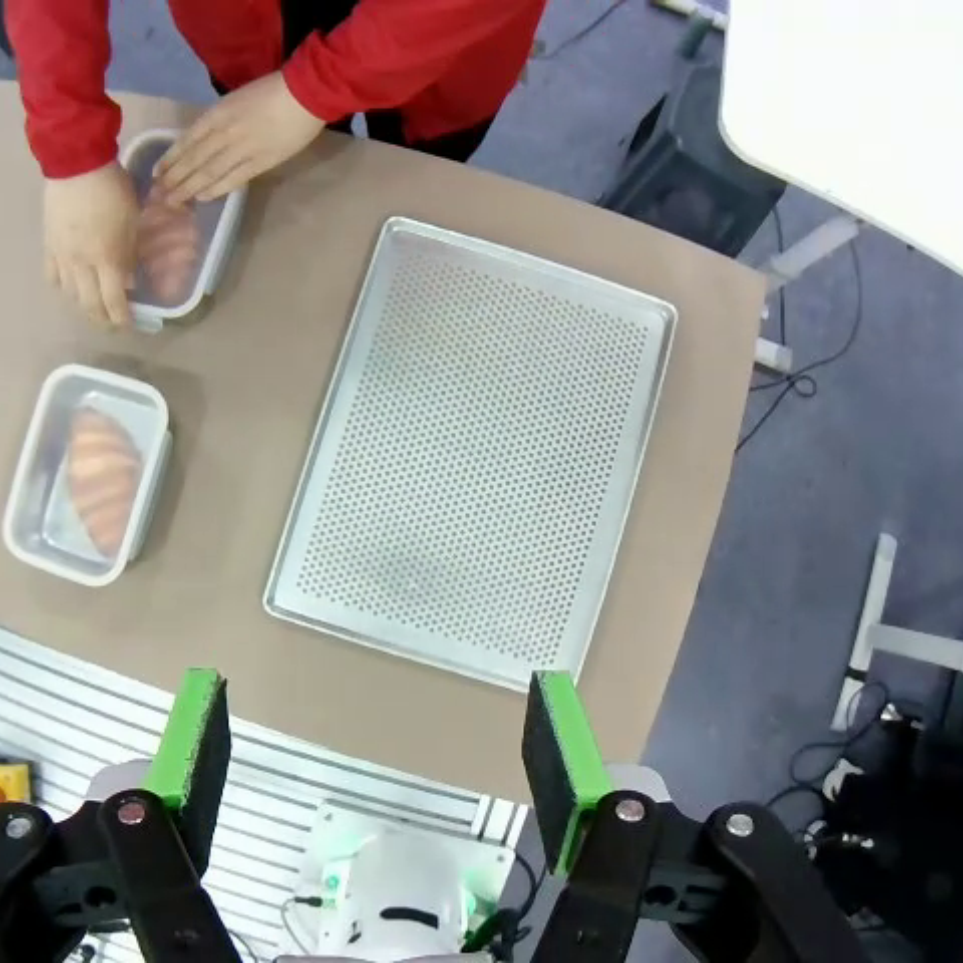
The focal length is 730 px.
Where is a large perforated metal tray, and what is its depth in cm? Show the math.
Position in the image: (478, 452)
Edge pixels: (414, 658), (538, 257)
Apparent span = √((538 − 414)² + (658 − 257)²) = 420 px
Real span ≈ 41.0 cm
Distance = focal length × real span / apparent span = 730 × 41.0 / 420 = 71.3 cm
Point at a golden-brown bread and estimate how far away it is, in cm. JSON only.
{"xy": [99, 472], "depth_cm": 64.4}
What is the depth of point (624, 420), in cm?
68.2
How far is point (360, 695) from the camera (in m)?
0.678
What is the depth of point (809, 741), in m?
1.521
